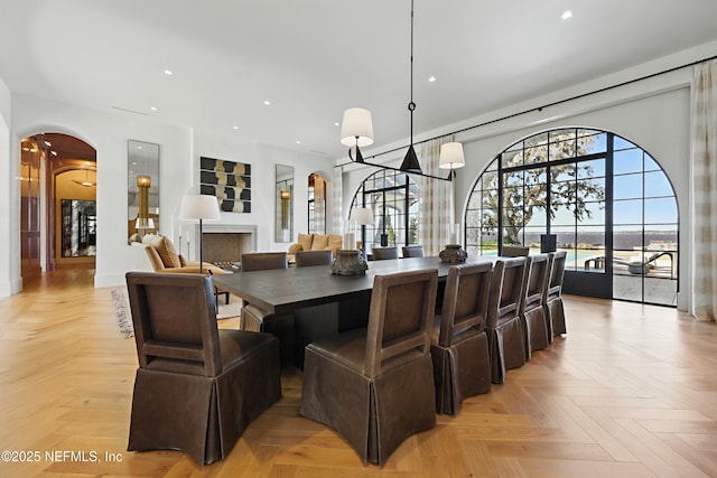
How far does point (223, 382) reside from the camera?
134 centimetres

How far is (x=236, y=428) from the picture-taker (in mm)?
1428

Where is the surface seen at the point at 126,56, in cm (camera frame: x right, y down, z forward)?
(-273, -214, 370)

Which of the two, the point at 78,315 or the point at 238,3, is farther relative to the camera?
the point at 78,315

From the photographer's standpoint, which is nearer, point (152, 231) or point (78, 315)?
point (78, 315)

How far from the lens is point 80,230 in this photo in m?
9.07

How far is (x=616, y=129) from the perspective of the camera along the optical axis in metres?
4.23

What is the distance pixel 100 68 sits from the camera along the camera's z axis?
4.03 metres

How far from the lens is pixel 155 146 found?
617 cm

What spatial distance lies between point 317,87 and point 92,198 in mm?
8914

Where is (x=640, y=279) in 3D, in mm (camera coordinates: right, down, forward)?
(3785, 542, 4234)

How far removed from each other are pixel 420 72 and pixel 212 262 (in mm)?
5988

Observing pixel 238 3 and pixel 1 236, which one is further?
pixel 1 236

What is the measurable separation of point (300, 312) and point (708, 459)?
2156mm

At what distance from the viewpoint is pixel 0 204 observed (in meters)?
4.66

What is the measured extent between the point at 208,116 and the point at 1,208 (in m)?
3.31

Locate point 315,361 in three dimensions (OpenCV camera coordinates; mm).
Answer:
(-215, 608, 1570)

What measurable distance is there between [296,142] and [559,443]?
23.3 ft

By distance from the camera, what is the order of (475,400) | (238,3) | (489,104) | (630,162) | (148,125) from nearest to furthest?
(475,400) < (238,3) < (630,162) < (489,104) < (148,125)

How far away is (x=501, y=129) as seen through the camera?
5277 millimetres

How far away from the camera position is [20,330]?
303cm

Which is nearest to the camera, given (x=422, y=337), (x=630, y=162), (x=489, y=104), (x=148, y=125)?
(x=422, y=337)

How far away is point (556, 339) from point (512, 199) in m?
3.22
